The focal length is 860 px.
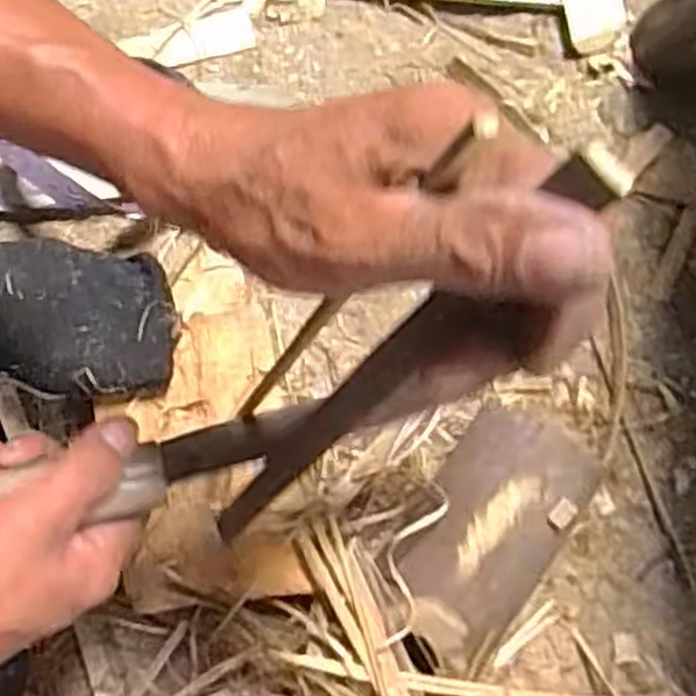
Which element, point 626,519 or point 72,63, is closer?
point 72,63

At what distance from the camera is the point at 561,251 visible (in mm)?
215

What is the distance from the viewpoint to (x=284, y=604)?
556 mm

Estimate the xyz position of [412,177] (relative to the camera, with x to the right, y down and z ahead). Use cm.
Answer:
(1.7, -4.7, 23.6)

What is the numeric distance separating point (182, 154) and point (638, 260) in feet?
1.434

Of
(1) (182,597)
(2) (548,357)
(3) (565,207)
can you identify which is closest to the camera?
(3) (565,207)

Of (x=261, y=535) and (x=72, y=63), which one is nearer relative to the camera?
(x=72, y=63)

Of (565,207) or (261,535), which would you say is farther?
(261,535)

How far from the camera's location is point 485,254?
0.220 meters

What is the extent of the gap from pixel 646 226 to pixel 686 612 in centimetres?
24.2

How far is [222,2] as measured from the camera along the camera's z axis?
57.3cm

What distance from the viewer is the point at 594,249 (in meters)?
0.214

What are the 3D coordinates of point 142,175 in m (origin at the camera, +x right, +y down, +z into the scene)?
(-0.066, -0.056, 0.267)

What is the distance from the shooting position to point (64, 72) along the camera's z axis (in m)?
0.261

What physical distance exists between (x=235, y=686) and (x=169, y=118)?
0.386 meters

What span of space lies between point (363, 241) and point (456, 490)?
1.132 feet

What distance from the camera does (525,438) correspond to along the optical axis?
0.555 meters

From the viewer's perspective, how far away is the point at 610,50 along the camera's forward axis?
24.40 inches

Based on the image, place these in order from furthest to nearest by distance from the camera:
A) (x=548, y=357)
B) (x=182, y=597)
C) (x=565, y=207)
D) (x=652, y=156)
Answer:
(x=652, y=156), (x=182, y=597), (x=548, y=357), (x=565, y=207)

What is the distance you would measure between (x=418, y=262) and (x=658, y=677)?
466mm

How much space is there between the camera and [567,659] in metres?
0.612

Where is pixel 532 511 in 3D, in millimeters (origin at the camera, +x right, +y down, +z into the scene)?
(98, 86, 545)

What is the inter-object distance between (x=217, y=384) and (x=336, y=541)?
0.374ft
